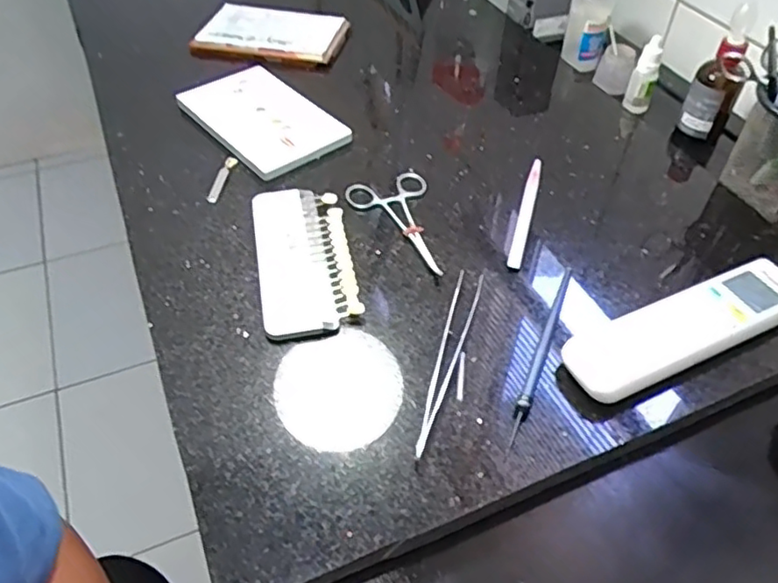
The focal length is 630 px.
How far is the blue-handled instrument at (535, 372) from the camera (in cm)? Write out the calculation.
Edges: (569, 268), (507, 453)
True span across the line of sight ≈ 12.7 cm
Apparent span = √((569 - 507)² + (453 - 268)²) = 195 px
Depth = focal length · true span / apparent span = 630 · 12.7 / 195 = 41.0 cm
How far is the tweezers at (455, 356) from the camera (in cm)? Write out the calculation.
Edges: (484, 276), (415, 458)
True span across the line of sight ≈ 12.5 cm
Apparent span = √((484 - 415)² + (458 - 276)²) = 195 px
Depth = focal length · true span / apparent span = 630 · 12.5 / 195 = 40.4 cm
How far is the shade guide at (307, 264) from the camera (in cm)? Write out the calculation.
Edges: (293, 189), (314, 336)
True span across the line of sight ≈ 11.0 cm
Apparent span = √((314 - 293)² + (336 - 189)²) = 148 px
Depth = focal length · true span / apparent span = 630 · 11.0 / 148 = 46.8 cm
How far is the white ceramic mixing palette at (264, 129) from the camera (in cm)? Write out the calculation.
Edges: (176, 94), (352, 137)
True span across the line of sight ≈ 16.8 cm
Apparent span = √((352 - 176)² + (137 - 94)²) = 181 px
Depth = focal length · true span / apparent span = 630 · 16.8 / 181 = 58.5 cm
